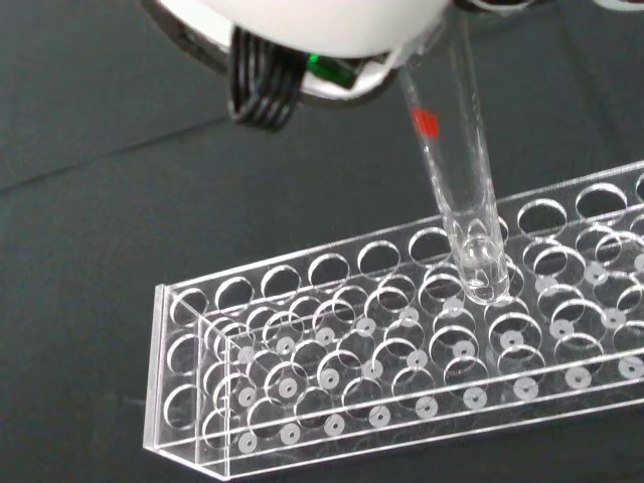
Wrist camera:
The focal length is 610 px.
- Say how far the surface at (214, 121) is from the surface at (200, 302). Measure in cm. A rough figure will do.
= 20
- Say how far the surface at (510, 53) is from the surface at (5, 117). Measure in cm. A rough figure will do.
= 44
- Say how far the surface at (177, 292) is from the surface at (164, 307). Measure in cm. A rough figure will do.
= 1
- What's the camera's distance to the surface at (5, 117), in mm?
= 563
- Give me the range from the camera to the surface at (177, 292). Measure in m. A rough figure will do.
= 0.30
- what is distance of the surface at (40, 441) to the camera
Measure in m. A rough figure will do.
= 0.37
